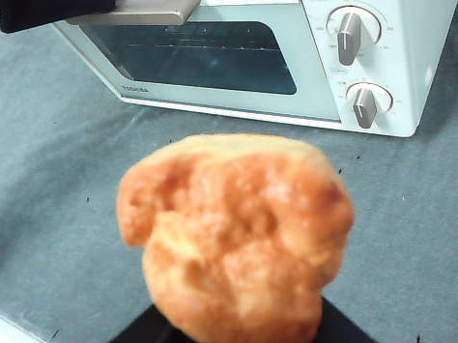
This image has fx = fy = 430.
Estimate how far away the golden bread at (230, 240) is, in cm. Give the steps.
Actual size ≈ 4.5 cm
Edge pixels: (117, 209), (338, 270)
Size in the image = √((338 - 117)² + (270 - 209)²) = 229 px
Distance = focal length × actual size / size in the image = 430 × 4.5 / 229 = 8.4 cm
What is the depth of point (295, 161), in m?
0.08
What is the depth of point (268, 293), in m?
0.08
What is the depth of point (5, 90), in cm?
73.5
